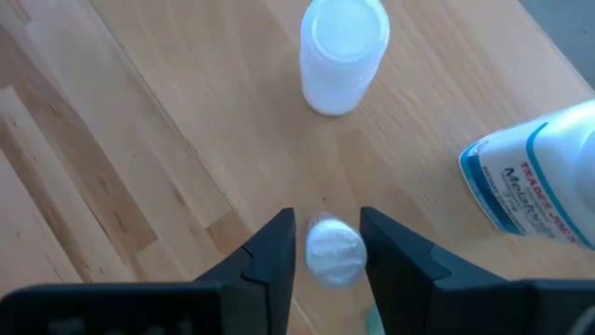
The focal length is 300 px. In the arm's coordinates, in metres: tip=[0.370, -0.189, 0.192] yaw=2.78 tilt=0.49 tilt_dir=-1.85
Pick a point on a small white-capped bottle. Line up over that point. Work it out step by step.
Small white-capped bottle: at (336, 253)
Spot straight below the gripper: (332, 219)
Gap right in the picture ≈ 0.000 m
Gap up in the picture ≈ -0.009 m
Picture right, in the arm's axes = (cos(yaw), sin(yaw)) = (cos(2.78), sin(2.78)) = (-0.935, 0.354)
Picture up, in the arm's axes = (-sin(yaw), cos(yaw)) = (-0.354, -0.935)
Move = gap right × picture right + gap up × picture up = 0.000 × (-0.935, 0.354) + (-0.009) × (-0.354, -0.935) = (0.003, 0.008) m
New position = tip + move = (0.370, -0.189) + (0.003, 0.008) = (0.373, -0.181) m
Distance to move = √(0.003² + 0.008²) = 0.009 m
Lined up before moving (within 0.02 m)? 0.009 < 0.02, so yes
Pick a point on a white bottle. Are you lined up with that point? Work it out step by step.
White bottle: at (343, 54)
Spot straight below the gripper: (332, 219)
Gap right in the picture ≈ 0.004 m
Gap up in the picture ≈ 0.057 m
Picture right, in the arm's axes = (cos(yaw), sin(yaw)) = (cos(2.78), sin(2.78)) = (-0.935, 0.354)
Picture up, in the arm's axes = (-sin(yaw), cos(yaw)) = (-0.354, -0.935)
Move = gap right × picture right + gap up × picture up = 0.004 × (-0.935, 0.354) + 0.057 × (-0.354, -0.935) = (-0.024, -0.052) m
New position = tip + move = (0.370, -0.189) + (-0.024, -0.052) = (0.346, -0.241) m
Distance to move = √((-0.024)² + (-0.052)²) = 0.057 m
Lined up (within 0.02 m)? 0.057 ≥ 0.02, so no
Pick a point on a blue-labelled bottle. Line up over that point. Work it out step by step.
Blue-labelled bottle: at (538, 177)
Spot straight below the gripper: (332, 219)
Gap right in the picture ≈ 0.073 m
Gap up in the picture ≈ 0.015 m
Picture right, in the arm's axes = (cos(yaw), sin(yaw)) = (cos(2.78), sin(2.78)) = (-0.935, 0.354)
Picture up, in the arm's axes = (-sin(yaw), cos(yaw)) = (-0.354, -0.935)
Move = gap right × picture right + gap up × picture up = 0.073 × (-0.935, 0.354) + 0.015 × (-0.354, -0.935) = (-0.074, 0.012) m
New position = tip + move = (0.370, -0.189) + (-0.074, 0.012) = (0.296, -0.177) m
Distance to move = √((-0.074)² + 0.012²) = 0.075 m
Lined up before moving (within 0.02 m)? 0.075 ≥ 0.02, so no
